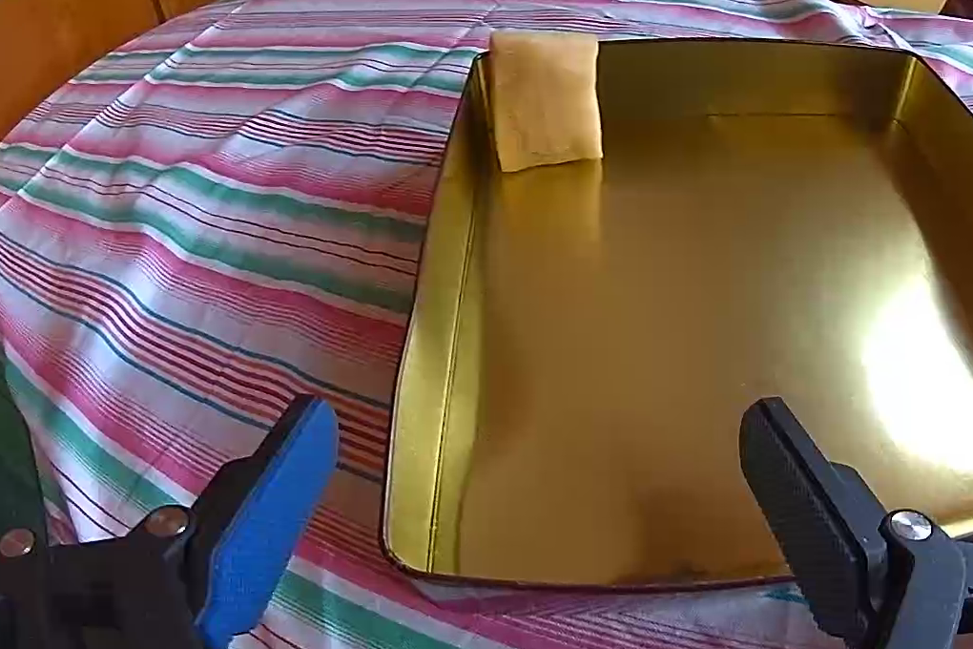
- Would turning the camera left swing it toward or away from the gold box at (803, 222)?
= away from
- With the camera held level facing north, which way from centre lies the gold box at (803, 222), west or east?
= east
